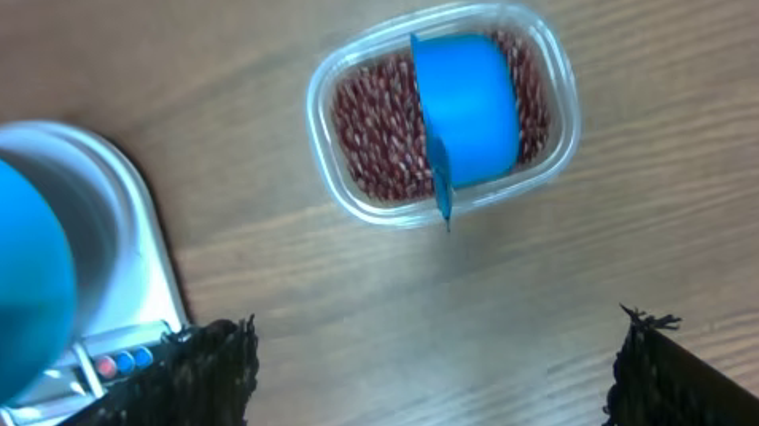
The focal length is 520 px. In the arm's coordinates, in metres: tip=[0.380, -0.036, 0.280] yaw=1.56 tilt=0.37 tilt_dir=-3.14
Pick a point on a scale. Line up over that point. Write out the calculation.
Scale: pixel (86, 178)
Going straight down, the gripper lands at: (444, 202)
Error right in the image: about -0.241 m
Error up in the image: about 0.005 m
Image right, in the arm's axes = (cos(yaw), sin(yaw)) = (cos(1.56), sin(1.56)) = (0.011, 1.000)
Image up, in the arm's axes = (-sin(yaw), cos(yaw)) = (-1.000, 0.011)
Move = error right * image right + error up * image up = -0.241 * (0.011, 1.000) + 0.005 * (-1.000, 0.011) = (-0.008, -0.241) m
New position = tip + move = (0.380, -0.036) + (-0.008, -0.241) = (0.372, -0.277) m
Length of the move = sqrt((-0.008)^2 + (-0.241)^2) = 0.241 m
Already lined up (within 0.02 m)? 0.241 >= 0.02, so no
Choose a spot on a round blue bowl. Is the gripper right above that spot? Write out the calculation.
Round blue bowl: pixel (5, 266)
Going straight down, the gripper lands at: (444, 202)
Error right in the image: about -0.305 m
Error up in the image: about -0.057 m
Image right, in the arm's axes = (cos(yaw), sin(yaw)) = (cos(1.56), sin(1.56)) = (0.011, 1.000)
Image up, in the arm's axes = (-sin(yaw), cos(yaw)) = (-1.000, 0.011)
Move = error right * image right + error up * image up = -0.305 * (0.011, 1.000) + (-0.057) * (-1.000, 0.011) = (0.054, -0.306) m
New position = tip + move = (0.380, -0.036) + (0.054, -0.306) = (0.434, -0.342) m
Length of the move = sqrt(0.054^2 + (-0.306)^2) = 0.311 m
Lined up (within 0.02 m)? 0.311 >= 0.02, so no
